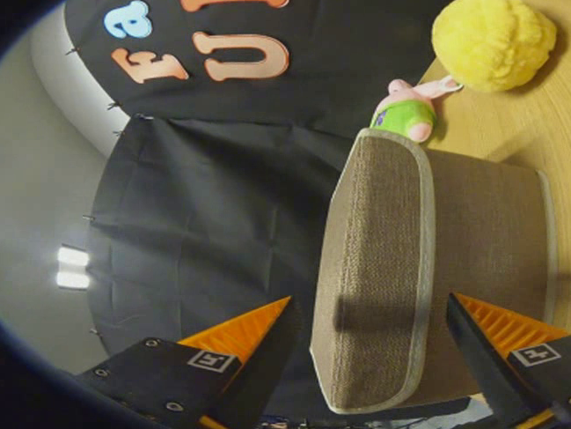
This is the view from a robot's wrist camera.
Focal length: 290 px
### Taking depth into account, what's the distance between the spot at [281, 67] and the spot at [351, 317] in cm?
around 88.3 centimetres

### Does the photo show a yellow ball?
yep

### Distance of the spot at [353, 39] from the lens in cm?
around 64.6 centimetres

### Give a pixel on the brown storage box, and its distance along the optical axis in cm.
[408, 260], 13.8 centimetres

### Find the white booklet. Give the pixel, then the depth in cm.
no white booklet in view

